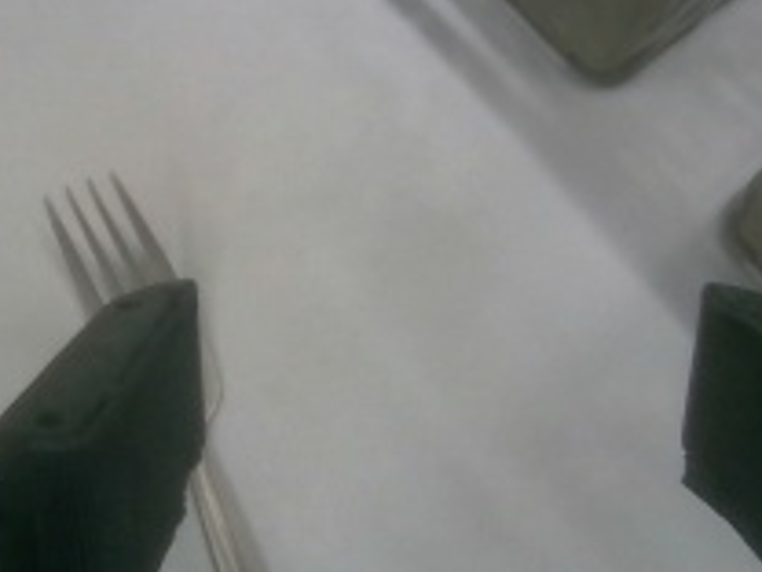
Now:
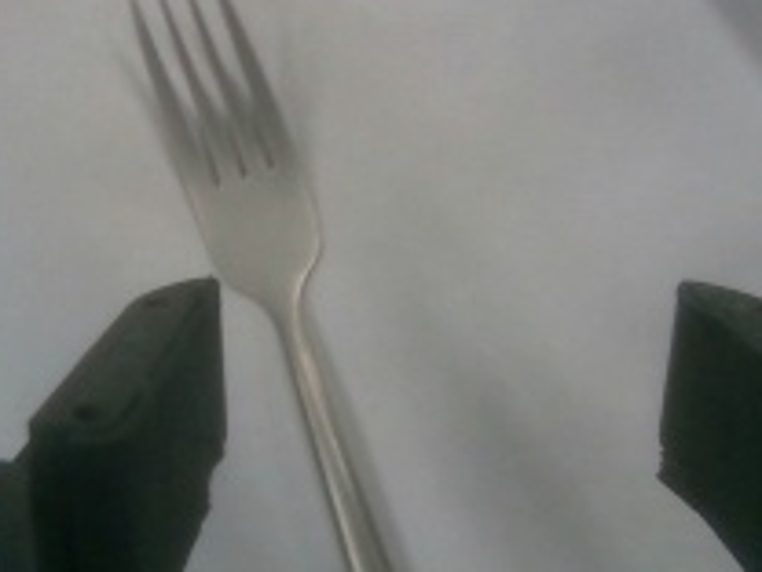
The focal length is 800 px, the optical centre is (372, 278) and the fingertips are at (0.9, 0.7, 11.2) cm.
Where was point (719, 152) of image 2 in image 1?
[558, 287]
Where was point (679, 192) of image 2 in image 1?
[527, 323]
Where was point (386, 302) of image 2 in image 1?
[281, 438]
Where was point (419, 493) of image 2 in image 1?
out of view
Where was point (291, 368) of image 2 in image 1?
[197, 506]
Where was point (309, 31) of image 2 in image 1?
[206, 209]
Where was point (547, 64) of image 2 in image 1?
[409, 222]
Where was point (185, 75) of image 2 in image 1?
[93, 252]
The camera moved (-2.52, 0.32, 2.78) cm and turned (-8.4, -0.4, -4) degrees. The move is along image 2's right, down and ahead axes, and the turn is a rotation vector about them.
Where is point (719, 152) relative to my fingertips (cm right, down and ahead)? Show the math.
In image 1: (558, 287)
Lens distortion: small
Without the rotation = (558, 287) rotated by (8.4, 0.4, 4) degrees = (568, 182)
Disparity in x = 568 - 719 = -151 px
Pixels from centre = 568 - 372 = 196 px
Depth = (focal length · move right - pixels from centre · move ahead) / disparity = (800 · (-2.52) - 196 · 2.78) / (-151) = (-2016 - 544.88) / (-151) = -2560.88 / (-151) = 17.0 cm
Right of the camera = (x - centre x) · depth / focal length = (719 - 372) · 17.0 / 800 = 7.4 cm
Down from the camera = (y - centre y) · depth / focal length = (152 - 278) · 17.0 / 800 = -2.7 cm
Offset = (right, down, depth) - fingertips = (7.4, -2.7, 17.0) - (0.9, 0.7, 11.2) = (6.5, -3.4, 5.8) cm
Is that point where the fingertips would close? no
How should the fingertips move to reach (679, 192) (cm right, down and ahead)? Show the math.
In image 1: (527, 323)
Lens distortion: small
Without the rotation = (527, 323) rotated by (8.4, 0.4, 4) degrees = (534, 217)
Disparity in x = 534 - 679 = -145 px
Pixels from centre = 534 - 372 = 162 px
Depth = (focal length · move right - pixels from centre · move ahead) / disparity = (800 · (-2.52) - 162 · 2.78) / (-145) = (-2016 - 450.36) / (-145) = -2466.36 / (-145) = 17.0 cm
Right of the camera = (x - centre x) · depth / focal length = (679 - 372) · 17.0 / 800 = 6.5 cm
Down from the camera = (y - centre y) · depth / focal length = (192 - 278) · 17.0 / 800 = -1.8 cm
Offset = (right, down, depth) - fingertips = (6.5, -1.8, 17.0) - (0.9, 0.7, 11.2) = (5.6, -2.5, 5.8) cm
Is that point where the fingertips would close? no
